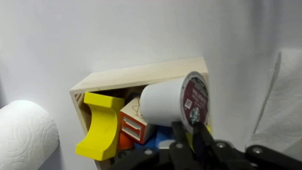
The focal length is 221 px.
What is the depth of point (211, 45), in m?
0.230
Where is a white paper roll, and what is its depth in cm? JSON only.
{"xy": [1, 150], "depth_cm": 22.4}
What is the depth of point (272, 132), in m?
0.262
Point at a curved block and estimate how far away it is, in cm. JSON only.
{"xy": [103, 126], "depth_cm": 20.3}
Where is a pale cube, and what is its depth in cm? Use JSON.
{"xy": [132, 124], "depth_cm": 19.3}
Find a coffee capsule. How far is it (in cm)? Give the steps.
Pixel: (160, 104)
Endpoints: (143, 117), (208, 97)
Apparent span = √((208 − 143)² + (117 − 97)²) = 68 px
Physical span ≈ 5.6 cm
Distance from the camera = focal length × physical span ÷ apparent span = 221 × 5.6 ÷ 68 = 18.2 cm
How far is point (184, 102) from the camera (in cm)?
16.1
